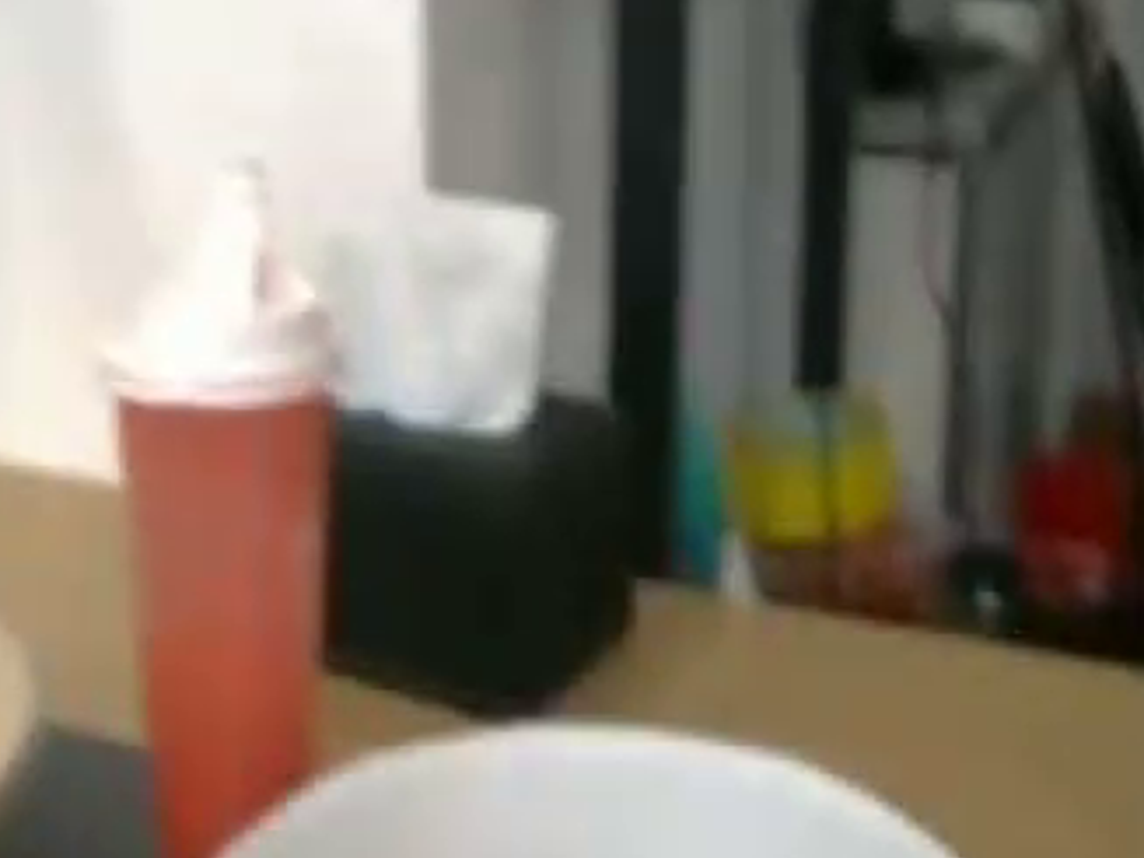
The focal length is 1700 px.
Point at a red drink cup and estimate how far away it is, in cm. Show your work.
Pixel: (218, 379)
Edge pixels: (135, 560), (323, 541)
Size in the image = √((323 − 135)² + (560 − 541)²) = 189 px
True size ≈ 6.7 cm
Depth = focal length × true size ÷ size in the image = 1700 × 6.7 ÷ 189 = 60.3 cm
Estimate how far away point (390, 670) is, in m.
0.855
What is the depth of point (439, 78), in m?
1.013
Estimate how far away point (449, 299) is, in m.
0.890
